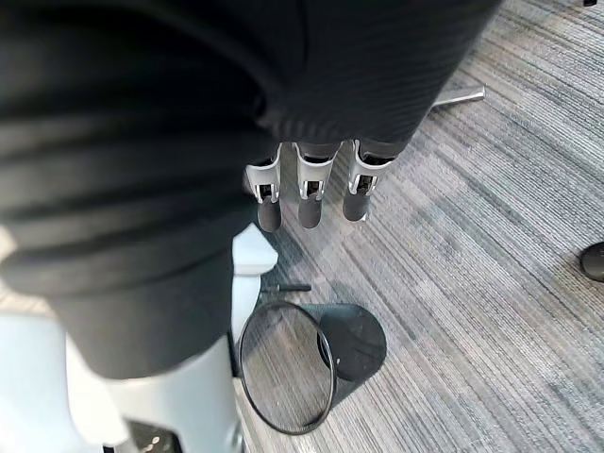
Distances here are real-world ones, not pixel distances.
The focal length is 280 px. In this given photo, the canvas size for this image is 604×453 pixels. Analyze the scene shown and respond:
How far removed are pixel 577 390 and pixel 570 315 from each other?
0.368 ft

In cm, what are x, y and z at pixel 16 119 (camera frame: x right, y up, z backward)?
(-3.7, 1.6, -3.7)

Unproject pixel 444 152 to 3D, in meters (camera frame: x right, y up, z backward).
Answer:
(0.298, 0.169, -0.571)

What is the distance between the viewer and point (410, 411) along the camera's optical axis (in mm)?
572

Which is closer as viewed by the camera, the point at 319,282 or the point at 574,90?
the point at 574,90

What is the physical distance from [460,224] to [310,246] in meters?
0.366

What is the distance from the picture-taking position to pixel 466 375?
0.517 m

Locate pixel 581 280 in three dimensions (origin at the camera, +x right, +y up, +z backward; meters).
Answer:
(0.440, -0.067, -0.431)

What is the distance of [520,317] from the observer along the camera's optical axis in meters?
0.476

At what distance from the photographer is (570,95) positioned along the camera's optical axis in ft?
1.486

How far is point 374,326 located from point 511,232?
0.310 metres

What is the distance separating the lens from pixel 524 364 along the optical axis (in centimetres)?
46.7

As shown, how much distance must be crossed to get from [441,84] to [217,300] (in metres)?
0.071

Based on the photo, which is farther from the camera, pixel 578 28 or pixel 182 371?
pixel 578 28

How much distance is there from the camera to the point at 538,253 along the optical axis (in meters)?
0.467

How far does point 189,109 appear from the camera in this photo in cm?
4.5

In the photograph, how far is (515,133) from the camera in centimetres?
49.7

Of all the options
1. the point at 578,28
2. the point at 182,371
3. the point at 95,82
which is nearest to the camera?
the point at 95,82

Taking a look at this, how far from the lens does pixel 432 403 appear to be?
21.56 inches

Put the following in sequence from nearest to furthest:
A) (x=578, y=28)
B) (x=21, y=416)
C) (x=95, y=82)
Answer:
(x=95, y=82) → (x=578, y=28) → (x=21, y=416)

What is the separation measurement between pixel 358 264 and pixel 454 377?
0.285 metres

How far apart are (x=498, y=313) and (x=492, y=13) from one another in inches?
22.47

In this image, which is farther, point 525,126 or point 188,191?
point 525,126
